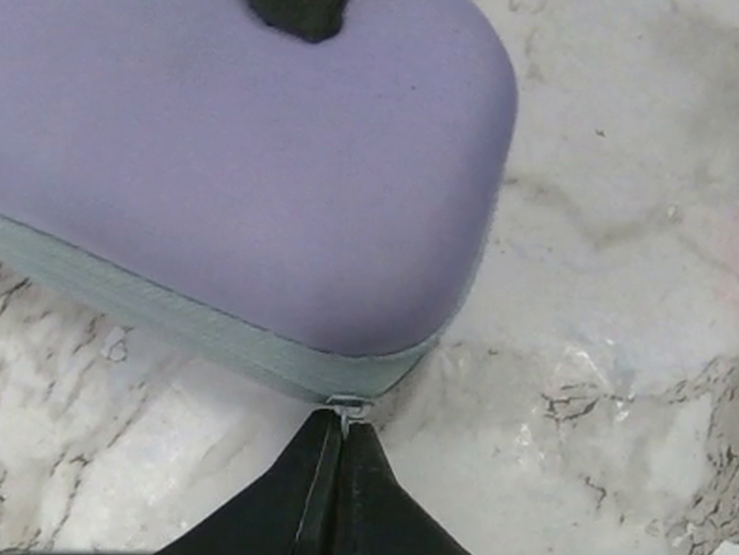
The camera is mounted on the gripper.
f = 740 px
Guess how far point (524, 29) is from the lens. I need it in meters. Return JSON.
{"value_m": 0.189}

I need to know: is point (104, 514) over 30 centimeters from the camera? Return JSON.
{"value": false}

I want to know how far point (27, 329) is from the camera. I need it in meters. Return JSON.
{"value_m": 0.158}

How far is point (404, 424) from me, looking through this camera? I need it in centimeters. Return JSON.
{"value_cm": 16.2}

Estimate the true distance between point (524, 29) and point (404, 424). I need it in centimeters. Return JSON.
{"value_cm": 10.3}

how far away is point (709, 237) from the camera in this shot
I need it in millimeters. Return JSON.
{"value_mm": 181}

